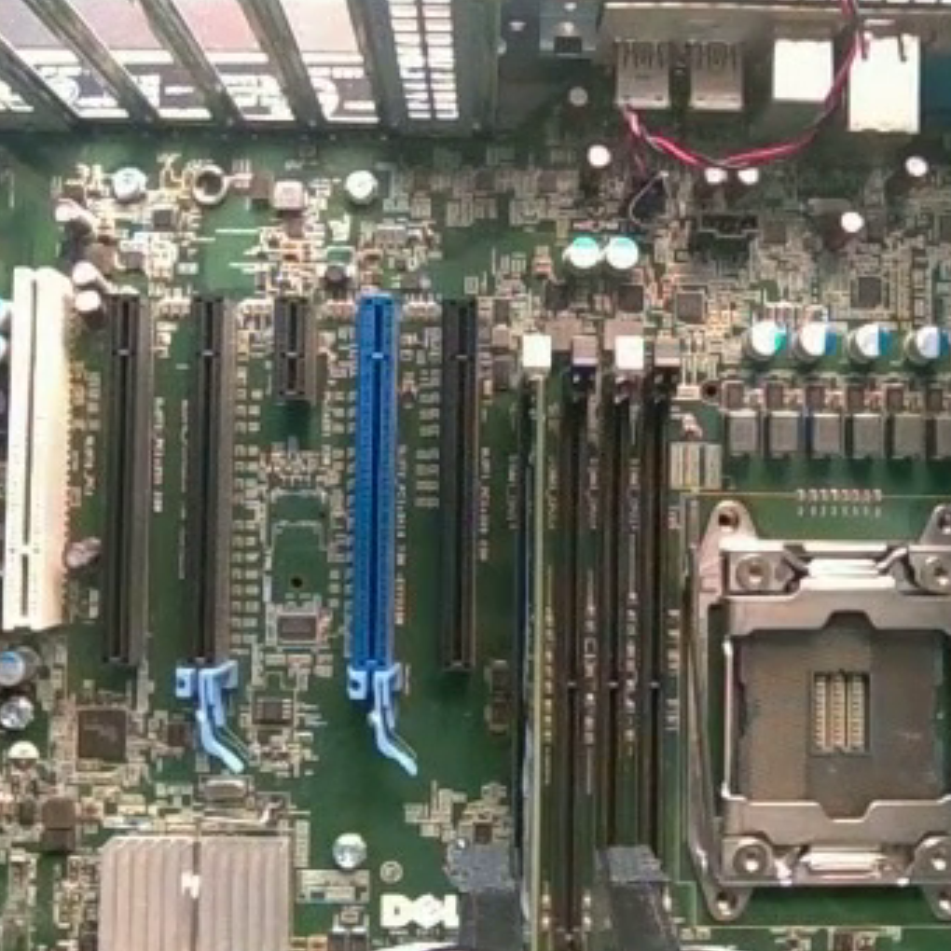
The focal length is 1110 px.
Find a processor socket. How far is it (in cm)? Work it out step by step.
Position in the image: (843, 681)
Edge pixels: (843, 883), (848, 542)
Size in pixels = sqrt((848 - 843)^2 + (883 - 542)^2) = 341 px
Physical size ≈ 8.3 cm
Depth = focal length * physical size / size in pixels = 1110 * 8.3 / 341 = 27.0 cm
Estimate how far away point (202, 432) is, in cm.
26.6
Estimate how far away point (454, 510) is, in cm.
26.9
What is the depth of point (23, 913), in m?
0.27
